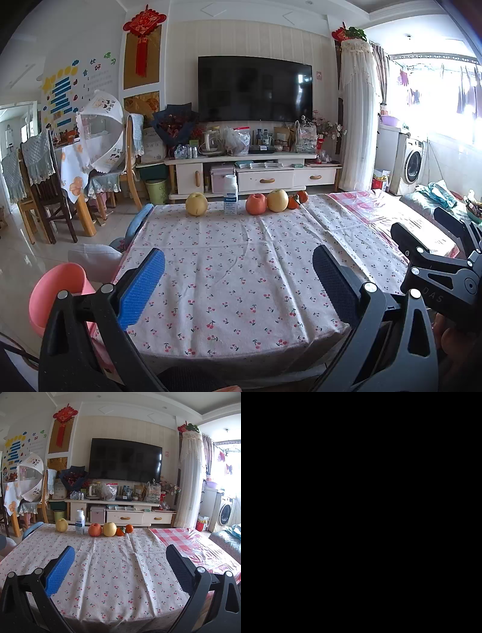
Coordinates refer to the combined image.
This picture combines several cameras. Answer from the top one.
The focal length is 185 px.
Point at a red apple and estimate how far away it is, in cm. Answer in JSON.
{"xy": [256, 204], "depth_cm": 62.3}
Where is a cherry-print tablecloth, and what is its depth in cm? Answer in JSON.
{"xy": [241, 271], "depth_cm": 40.1}
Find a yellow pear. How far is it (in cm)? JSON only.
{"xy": [196, 204], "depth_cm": 62.0}
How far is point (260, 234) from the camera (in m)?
0.538
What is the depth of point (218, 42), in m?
1.404
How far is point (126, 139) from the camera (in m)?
1.252
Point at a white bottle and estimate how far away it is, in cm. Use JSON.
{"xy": [230, 194], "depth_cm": 62.0}
